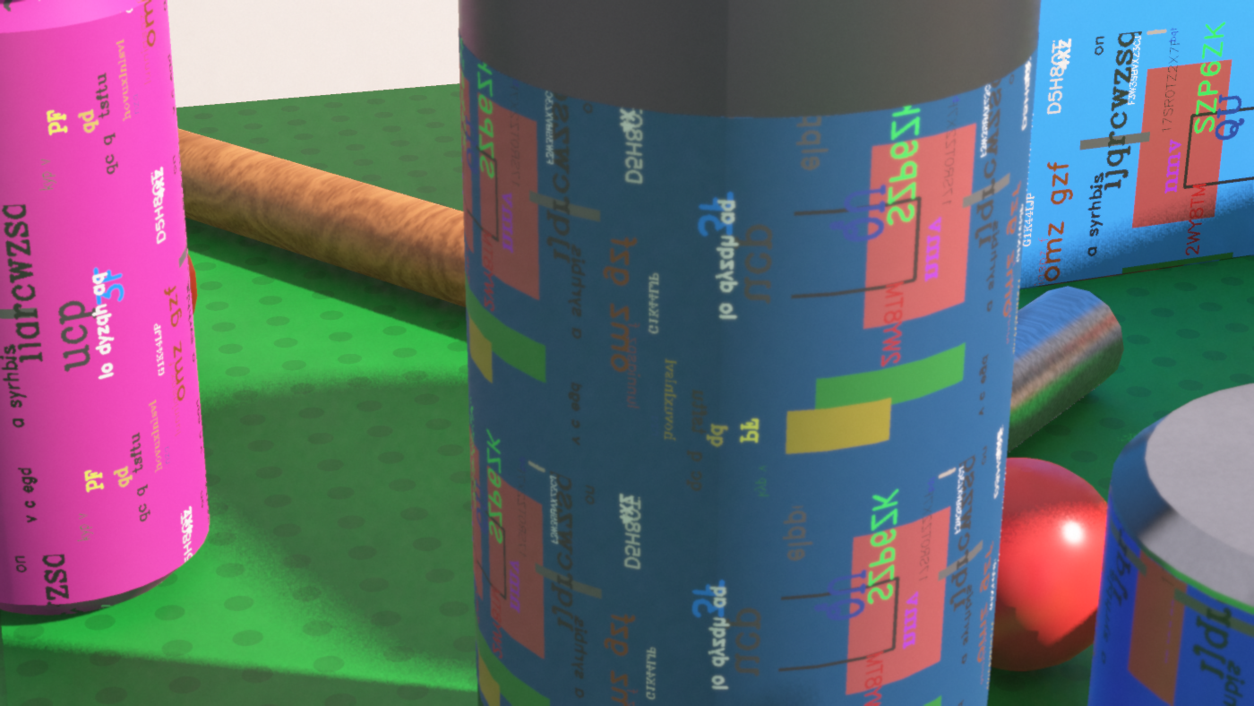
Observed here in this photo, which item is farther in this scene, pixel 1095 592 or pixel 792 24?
pixel 1095 592

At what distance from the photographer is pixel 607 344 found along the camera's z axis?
1.127 feet

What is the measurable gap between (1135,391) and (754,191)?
29.9 cm

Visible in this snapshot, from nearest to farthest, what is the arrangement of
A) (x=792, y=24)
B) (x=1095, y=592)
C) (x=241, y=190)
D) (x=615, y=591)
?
(x=792, y=24)
(x=615, y=591)
(x=1095, y=592)
(x=241, y=190)

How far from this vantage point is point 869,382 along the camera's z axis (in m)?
0.344

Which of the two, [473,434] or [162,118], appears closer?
[473,434]

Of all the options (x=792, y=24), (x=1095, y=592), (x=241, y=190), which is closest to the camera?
(x=792, y=24)

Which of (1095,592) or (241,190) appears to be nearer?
(1095,592)

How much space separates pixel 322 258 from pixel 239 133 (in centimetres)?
12.6

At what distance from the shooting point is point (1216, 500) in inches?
11.57

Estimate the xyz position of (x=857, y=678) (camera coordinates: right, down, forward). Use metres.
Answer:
(0.035, 0.050, 0.365)

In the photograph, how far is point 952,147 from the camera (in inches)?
13.21

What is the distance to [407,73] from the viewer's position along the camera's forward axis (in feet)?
3.377

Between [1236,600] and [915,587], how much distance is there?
0.089m

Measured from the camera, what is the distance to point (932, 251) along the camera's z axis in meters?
0.340

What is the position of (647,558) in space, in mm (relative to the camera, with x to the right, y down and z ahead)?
(3, 31, 355)

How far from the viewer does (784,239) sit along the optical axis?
33.1cm

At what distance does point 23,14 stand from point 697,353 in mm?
176

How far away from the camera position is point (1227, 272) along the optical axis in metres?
0.675

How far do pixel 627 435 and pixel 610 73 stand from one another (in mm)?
55

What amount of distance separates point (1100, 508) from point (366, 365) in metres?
0.220

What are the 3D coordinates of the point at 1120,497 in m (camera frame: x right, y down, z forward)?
(0.063, 0.018, 0.301)

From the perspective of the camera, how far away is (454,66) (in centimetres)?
103.5
